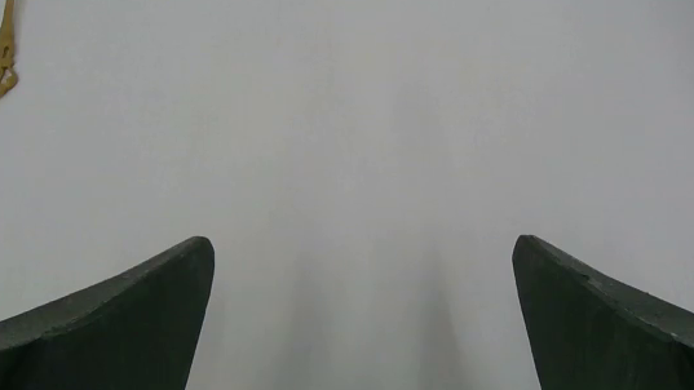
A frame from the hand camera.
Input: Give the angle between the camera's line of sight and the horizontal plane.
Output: ~59°
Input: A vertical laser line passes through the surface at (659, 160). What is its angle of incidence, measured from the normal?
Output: ~0°
